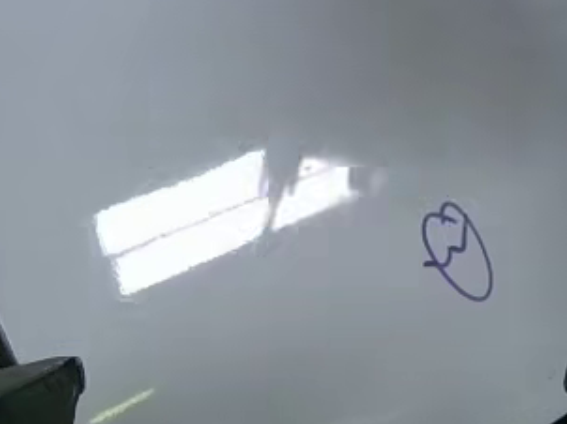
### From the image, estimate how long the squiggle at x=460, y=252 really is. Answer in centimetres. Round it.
Roughly 3 centimetres at its longest.

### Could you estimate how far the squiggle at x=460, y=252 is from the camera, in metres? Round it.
0.21 metres, roughly.

